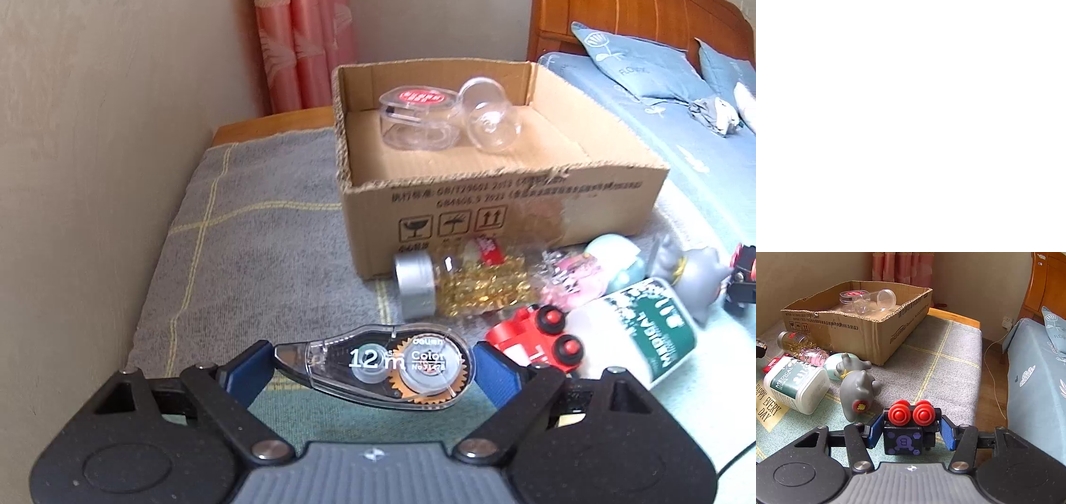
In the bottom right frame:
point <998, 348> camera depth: 128.8 cm.
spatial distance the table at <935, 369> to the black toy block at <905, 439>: 15.7 cm.
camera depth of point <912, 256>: 75.2 cm.
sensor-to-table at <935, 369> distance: 26.0 cm.
